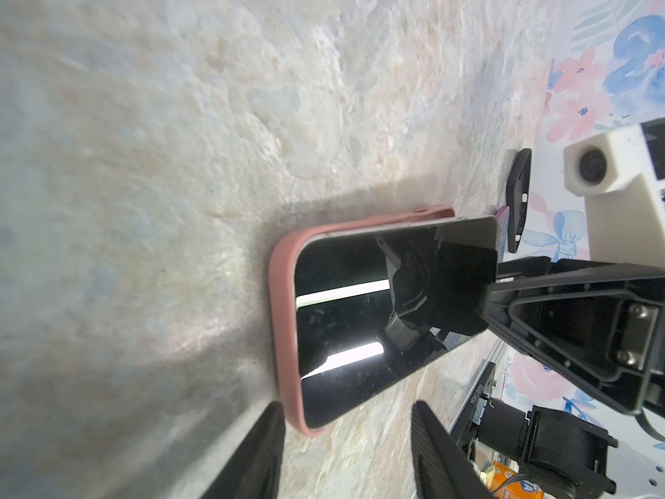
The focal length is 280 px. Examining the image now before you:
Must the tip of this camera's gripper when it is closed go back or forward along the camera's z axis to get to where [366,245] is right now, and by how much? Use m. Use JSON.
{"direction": "forward", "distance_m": 0.018}

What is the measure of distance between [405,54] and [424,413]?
149 mm

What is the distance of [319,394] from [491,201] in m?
0.296

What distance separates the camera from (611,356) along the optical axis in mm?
126

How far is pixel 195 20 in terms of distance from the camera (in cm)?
7.1

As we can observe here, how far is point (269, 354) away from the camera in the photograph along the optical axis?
0.104 meters

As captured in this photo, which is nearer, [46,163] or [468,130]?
[46,163]

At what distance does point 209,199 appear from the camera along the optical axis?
0.263ft

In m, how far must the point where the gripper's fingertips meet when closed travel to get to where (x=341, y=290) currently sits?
0.040

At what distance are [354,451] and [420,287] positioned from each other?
10.4 centimetres

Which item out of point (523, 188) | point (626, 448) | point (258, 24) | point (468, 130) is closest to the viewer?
point (258, 24)

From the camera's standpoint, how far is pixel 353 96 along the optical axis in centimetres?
11.6

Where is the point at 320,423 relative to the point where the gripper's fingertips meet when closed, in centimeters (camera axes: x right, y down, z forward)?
(-0.9, 1.1, 1.5)

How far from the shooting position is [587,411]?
564 millimetres

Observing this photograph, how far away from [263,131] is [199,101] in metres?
0.019

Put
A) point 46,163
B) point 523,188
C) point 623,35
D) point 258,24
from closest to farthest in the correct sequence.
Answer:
point 46,163 < point 258,24 < point 523,188 < point 623,35

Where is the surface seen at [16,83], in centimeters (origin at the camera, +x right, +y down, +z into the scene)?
(-5.5, -2.7, 5.3)

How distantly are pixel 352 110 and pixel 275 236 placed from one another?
0.061 metres

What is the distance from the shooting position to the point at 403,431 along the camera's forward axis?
0.218 metres

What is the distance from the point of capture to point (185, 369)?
0.082 m

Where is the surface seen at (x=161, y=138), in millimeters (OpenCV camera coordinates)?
(-41, -25, 70)

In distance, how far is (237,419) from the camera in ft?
0.321

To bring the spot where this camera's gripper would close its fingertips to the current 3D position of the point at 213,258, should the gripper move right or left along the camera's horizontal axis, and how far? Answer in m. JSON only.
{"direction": "left", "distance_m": 0.039}

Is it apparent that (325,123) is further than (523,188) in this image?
No

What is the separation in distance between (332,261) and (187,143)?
55 millimetres

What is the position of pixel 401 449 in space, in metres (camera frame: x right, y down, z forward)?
(0.057, 0.152, 0.220)

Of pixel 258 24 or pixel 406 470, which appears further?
pixel 406 470
